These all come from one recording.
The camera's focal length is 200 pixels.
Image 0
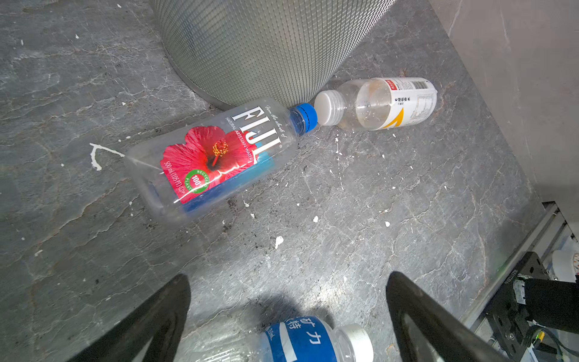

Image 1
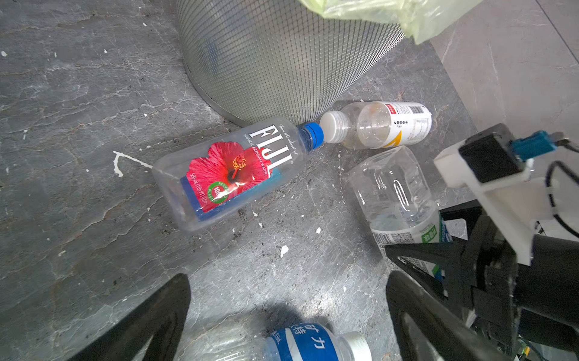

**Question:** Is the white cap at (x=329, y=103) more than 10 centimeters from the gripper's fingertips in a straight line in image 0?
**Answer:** yes

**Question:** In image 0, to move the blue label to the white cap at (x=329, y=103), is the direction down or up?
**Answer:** up

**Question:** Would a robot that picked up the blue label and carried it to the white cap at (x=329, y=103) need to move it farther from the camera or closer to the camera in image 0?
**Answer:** farther

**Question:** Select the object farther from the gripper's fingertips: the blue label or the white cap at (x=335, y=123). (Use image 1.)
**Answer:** the white cap

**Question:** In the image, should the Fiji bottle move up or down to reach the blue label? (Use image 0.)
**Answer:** down

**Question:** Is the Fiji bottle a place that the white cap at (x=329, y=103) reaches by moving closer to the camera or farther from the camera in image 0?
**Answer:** closer

